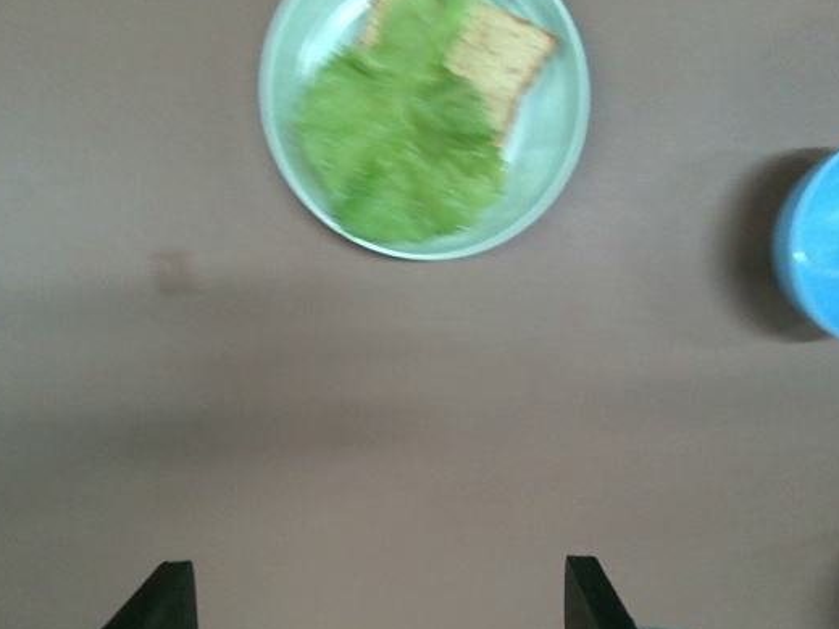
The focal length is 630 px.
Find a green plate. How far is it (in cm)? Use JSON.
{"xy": [323, 12], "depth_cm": 38.1}
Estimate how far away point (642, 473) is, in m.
0.454
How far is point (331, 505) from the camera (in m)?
0.445
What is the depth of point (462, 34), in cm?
37.1
